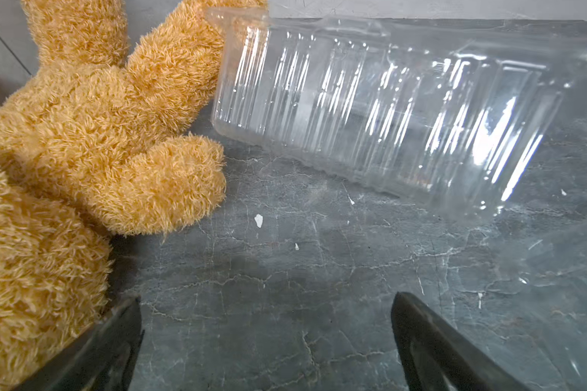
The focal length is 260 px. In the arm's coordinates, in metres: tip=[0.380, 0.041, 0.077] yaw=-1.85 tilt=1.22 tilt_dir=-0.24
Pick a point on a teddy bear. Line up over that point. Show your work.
Teddy bear: at (65, 168)
Where the gripper would land: (280, 350)
Offset right in the image: about -0.116 m
Offset up in the image: about 0.073 m
Image right, in the arm's axes = (cos(yaw), sin(yaw)) = (cos(-1.85), sin(-1.85)) = (-0.276, -0.961)
Image up, in the arm's axes = (-sin(yaw), cos(yaw)) = (0.961, -0.276)
Move = offset right * image right + offset up * image up = -0.116 * (-0.276, -0.961) + 0.073 * (0.961, -0.276) = (0.102, 0.091) m
Goal = tip + move = (0.380, 0.041) + (0.102, 0.091) = (0.482, 0.132) m
Length of the move = sqrt(0.102^2 + 0.091^2) = 0.137 m
Lined up already (within 0.02 m)? 0.137 >= 0.02, so no
